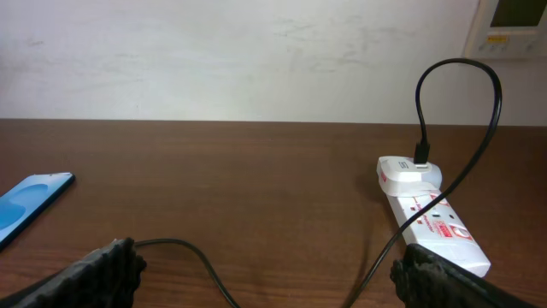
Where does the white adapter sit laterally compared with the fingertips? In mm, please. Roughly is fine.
right 166
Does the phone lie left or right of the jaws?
left
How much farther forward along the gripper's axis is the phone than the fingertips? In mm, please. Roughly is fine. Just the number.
239
